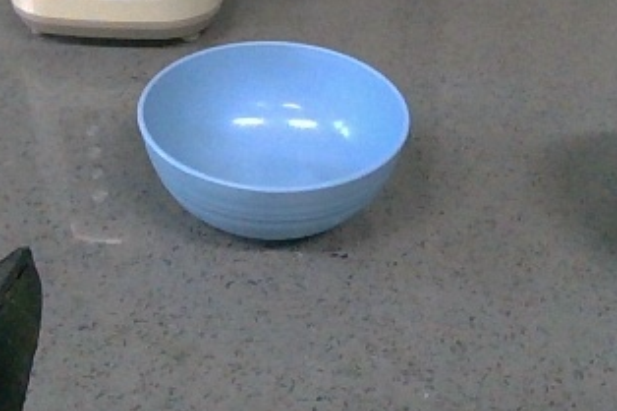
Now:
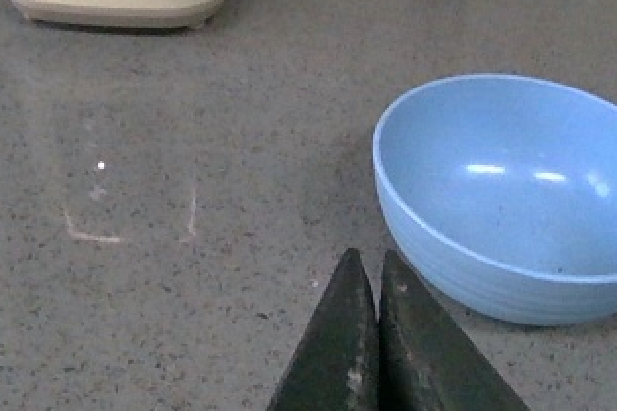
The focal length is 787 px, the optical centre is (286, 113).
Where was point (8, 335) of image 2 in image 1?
hidden
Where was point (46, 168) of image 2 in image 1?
[56, 162]
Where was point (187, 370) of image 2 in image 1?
[186, 327]
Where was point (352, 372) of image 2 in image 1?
on the gripper
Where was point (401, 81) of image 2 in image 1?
hidden
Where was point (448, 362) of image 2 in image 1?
on the gripper
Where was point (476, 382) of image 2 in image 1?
on the gripper
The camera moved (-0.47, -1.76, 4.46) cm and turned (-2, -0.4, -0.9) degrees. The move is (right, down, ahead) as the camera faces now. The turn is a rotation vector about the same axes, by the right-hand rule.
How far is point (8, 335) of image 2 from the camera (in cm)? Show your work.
Same point in image 1: hidden, so can't triangulate
Depth ≈ 30.2 cm
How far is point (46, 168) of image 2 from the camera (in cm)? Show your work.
Same point in image 1: (56, 162)
Lens distortion: small
With the camera's turn undone = (56, 162) rotated by (2, 0.4, 0.9) degrees = (62, 131)
Shift in y = 131 - 168 = -37 px
Pixels from centre = 131 - 113 = 18 px
Depth = (focal length · move down - pixels from centre · move ahead) / shift = (787 · (-1.76) - 18 · 4.46) / (-37) = (-1385.12 - 80.28) / (-37) = -1465.4 / (-37) = 39.6 cm
